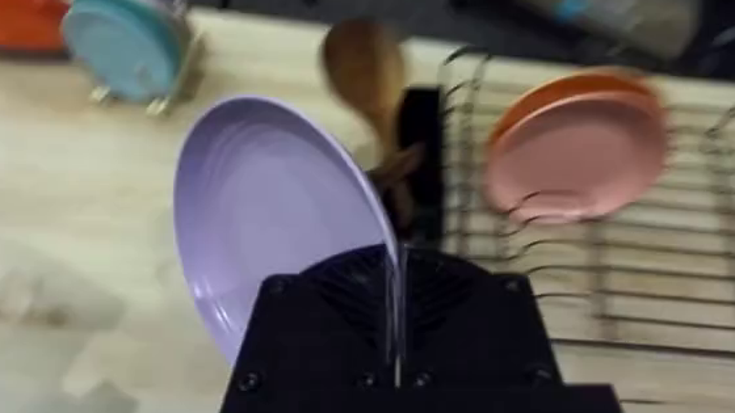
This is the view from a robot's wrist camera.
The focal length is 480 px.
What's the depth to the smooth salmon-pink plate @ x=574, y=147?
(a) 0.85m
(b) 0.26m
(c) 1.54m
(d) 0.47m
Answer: d
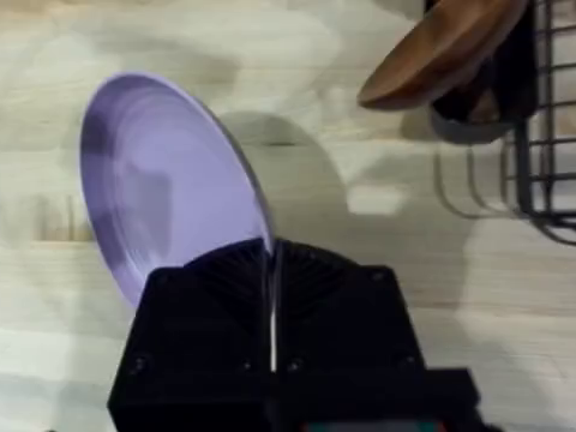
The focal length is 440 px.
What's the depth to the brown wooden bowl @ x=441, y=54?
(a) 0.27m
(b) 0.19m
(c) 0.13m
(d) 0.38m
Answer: c
